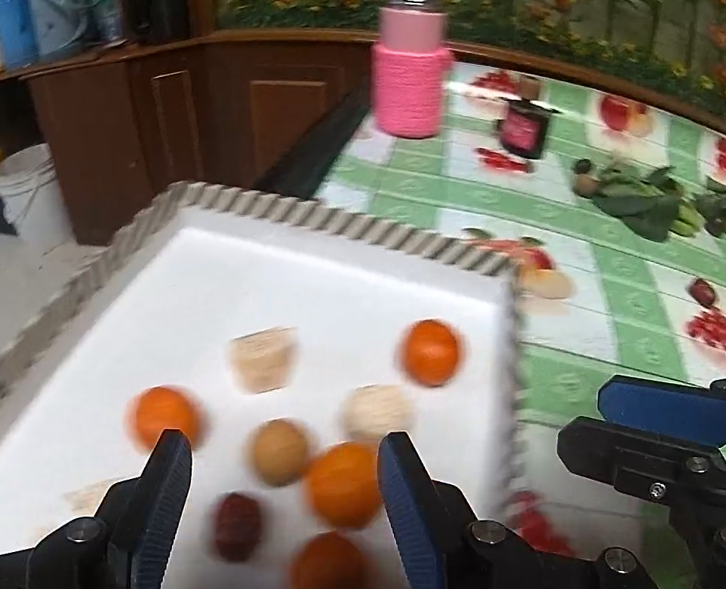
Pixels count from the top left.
| the date at x=238, y=525 vs the tray at x=334, y=263 farther | the tray |
| sensor-to-point x=186, y=49 distance | 117.8 centimetres |
| point x=554, y=8 distance to camera | 109.1 centimetres |
| point x=318, y=107 compared to point x=434, y=518, nearer | point x=434, y=518 |
| point x=44, y=9 depth | 95.7 centimetres |
| farther one between point x=119, y=86 and point x=96, y=234 | point x=96, y=234 |
